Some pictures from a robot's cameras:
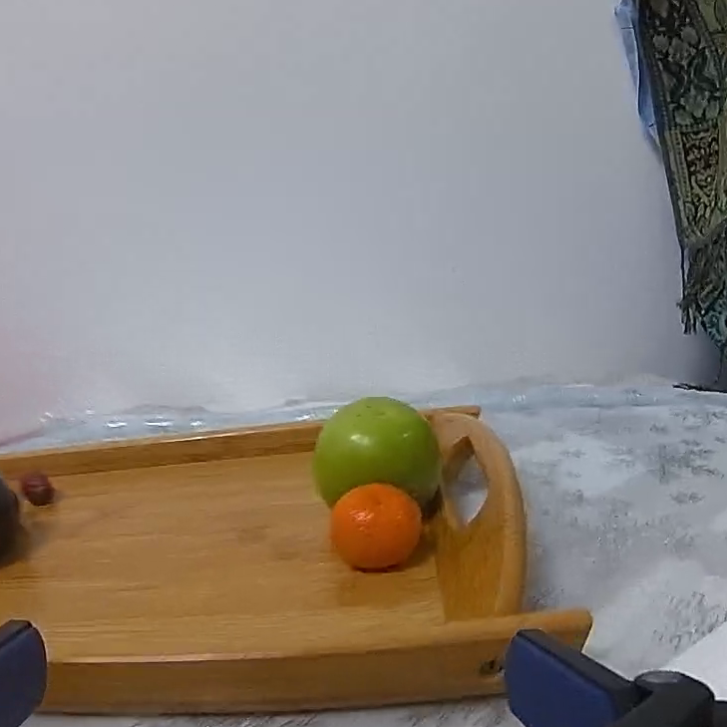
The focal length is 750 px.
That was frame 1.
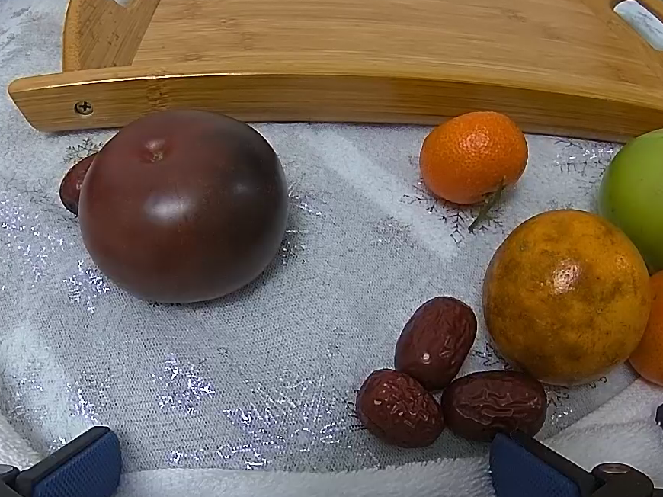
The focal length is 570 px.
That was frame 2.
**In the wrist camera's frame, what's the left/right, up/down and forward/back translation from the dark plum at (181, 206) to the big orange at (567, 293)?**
right 10.5 centimeters, down 2.4 centimeters, back 1.0 centimeters

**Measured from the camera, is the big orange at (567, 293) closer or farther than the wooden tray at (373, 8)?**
closer

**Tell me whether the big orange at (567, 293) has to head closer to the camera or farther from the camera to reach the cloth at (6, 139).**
farther

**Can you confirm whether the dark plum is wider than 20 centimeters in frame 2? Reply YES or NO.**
NO

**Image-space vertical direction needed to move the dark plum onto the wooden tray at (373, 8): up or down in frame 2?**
up

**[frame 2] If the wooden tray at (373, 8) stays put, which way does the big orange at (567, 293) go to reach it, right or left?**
left

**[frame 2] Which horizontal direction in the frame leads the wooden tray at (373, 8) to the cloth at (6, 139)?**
left

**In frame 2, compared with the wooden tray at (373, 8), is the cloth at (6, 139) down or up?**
down

